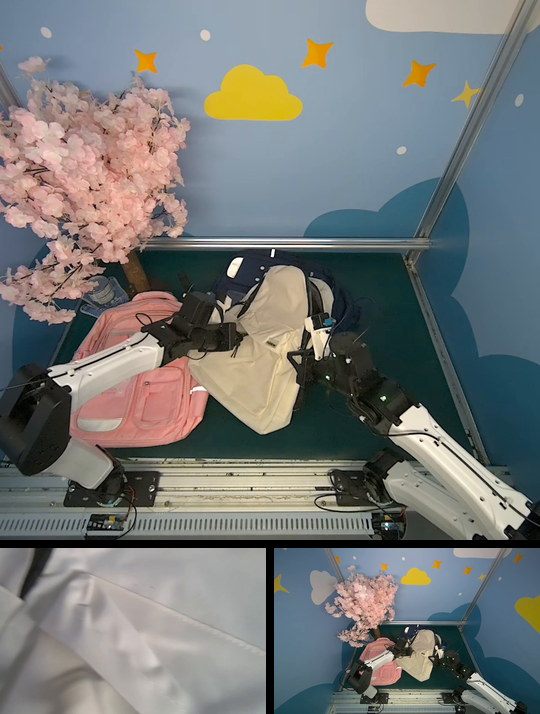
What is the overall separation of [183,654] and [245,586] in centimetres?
6.3

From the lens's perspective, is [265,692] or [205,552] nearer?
[265,692]

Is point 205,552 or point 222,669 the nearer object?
point 222,669

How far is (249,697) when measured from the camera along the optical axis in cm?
11.0

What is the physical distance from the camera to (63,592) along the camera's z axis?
0.117 meters

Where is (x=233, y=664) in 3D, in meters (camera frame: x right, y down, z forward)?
(0.061, 0.020, 0.114)

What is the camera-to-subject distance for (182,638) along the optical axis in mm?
118

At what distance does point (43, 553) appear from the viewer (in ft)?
0.384

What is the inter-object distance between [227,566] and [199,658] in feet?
0.223

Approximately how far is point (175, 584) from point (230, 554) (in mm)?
45

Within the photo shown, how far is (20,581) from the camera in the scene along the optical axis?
0.112m

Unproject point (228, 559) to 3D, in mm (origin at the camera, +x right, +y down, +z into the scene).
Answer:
(68, -49, 133)

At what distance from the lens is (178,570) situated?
129mm

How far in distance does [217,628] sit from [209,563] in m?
0.046

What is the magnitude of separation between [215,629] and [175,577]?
0.044 meters

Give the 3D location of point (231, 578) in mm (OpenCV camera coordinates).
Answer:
(68, -35, 128)

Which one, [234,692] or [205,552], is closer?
[234,692]

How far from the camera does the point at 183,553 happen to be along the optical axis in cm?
13.2

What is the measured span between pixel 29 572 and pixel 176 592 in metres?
0.113

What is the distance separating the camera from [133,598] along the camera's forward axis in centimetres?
12.5

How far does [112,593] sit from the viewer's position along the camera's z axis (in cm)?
12.4
